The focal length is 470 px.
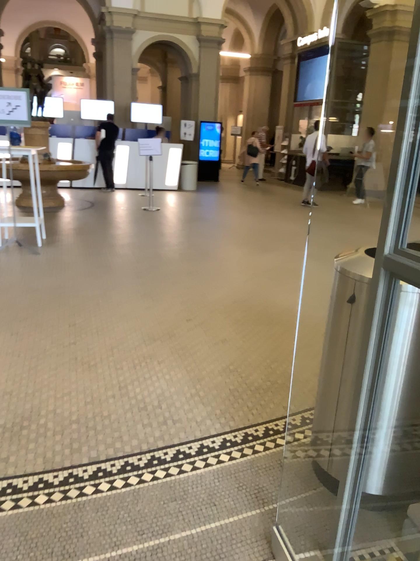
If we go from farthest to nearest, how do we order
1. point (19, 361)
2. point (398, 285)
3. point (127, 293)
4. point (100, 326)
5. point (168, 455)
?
point (127, 293) > point (100, 326) > point (19, 361) > point (168, 455) > point (398, 285)

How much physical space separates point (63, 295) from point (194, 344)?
4.81 ft

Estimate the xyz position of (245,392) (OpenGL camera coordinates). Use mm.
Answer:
(203, -673, -2773)

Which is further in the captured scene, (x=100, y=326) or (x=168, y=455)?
(x=100, y=326)

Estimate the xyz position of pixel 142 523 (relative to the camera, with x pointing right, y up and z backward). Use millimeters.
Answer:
(-265, -942, -1798)

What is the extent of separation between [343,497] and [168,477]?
827mm

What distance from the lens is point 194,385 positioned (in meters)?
2.82

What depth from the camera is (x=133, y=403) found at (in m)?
2.60

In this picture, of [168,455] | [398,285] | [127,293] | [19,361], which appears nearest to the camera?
[398,285]

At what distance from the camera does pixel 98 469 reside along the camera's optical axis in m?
2.08

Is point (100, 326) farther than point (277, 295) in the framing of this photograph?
No

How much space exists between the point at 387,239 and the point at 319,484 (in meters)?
1.28

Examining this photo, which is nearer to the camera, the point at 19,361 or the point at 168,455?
the point at 168,455

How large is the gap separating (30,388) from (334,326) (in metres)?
1.78

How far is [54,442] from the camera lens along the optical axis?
2.24m

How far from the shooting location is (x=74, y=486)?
198 cm

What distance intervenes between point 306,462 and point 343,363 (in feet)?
2.07

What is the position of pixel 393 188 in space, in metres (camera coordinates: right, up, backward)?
(0.49, 0.24, -1.25)

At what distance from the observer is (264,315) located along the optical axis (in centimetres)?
397

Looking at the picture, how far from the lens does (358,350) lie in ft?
5.22

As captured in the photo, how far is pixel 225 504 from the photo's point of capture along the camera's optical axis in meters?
1.92

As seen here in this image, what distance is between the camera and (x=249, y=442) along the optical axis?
2320 mm

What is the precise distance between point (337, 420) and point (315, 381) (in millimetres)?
760
